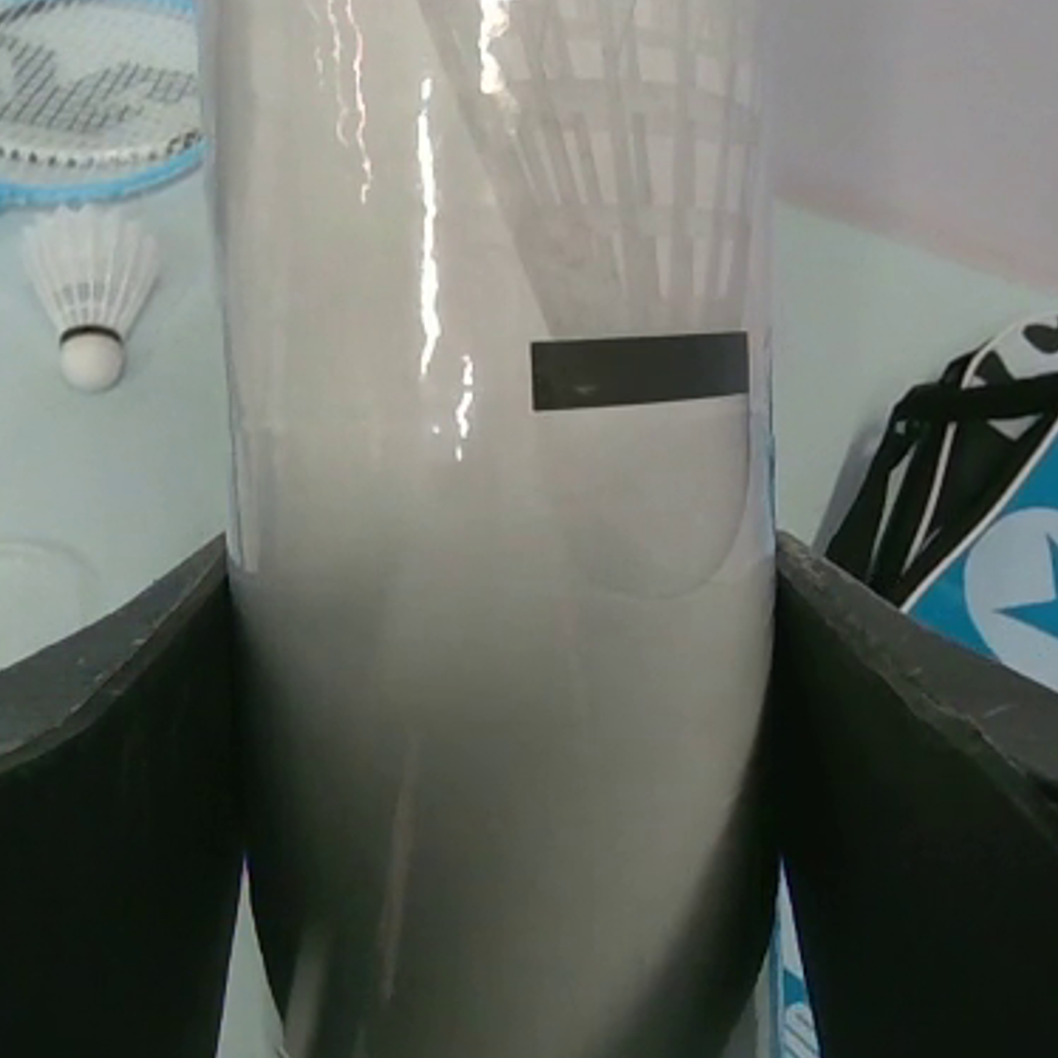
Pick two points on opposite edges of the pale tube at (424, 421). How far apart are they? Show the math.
Physical span: about 5.4 cm
Edges: (232, 427), (767, 411)
Span in the image = sqrt((767 - 232)^2 + (427 - 411)^2) = 535 px
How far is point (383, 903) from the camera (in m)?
0.105
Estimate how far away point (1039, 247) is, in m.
0.642
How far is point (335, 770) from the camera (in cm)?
10.6
